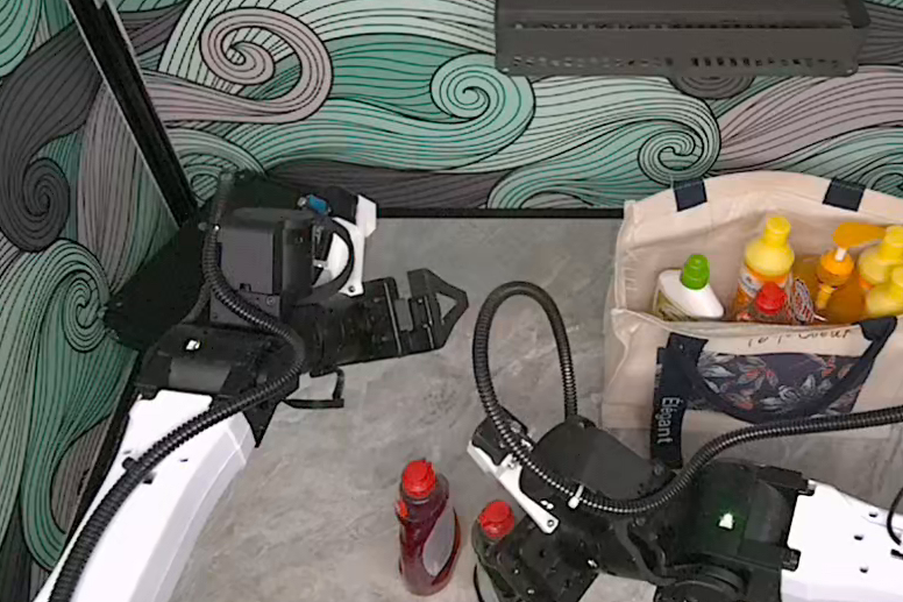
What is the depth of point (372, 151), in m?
1.213
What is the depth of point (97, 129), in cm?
105.0
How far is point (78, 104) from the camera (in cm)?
100.6
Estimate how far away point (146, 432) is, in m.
0.494
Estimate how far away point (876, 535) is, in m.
0.474
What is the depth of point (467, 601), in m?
0.874
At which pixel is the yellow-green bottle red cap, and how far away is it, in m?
(770, 306), 0.891 m
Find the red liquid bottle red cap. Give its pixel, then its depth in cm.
(429, 539), 79.4 cm
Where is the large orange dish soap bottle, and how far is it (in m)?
(839, 289), 0.926 m
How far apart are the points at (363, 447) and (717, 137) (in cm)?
63.2
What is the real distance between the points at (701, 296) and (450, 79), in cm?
44.7
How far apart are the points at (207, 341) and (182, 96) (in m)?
0.710
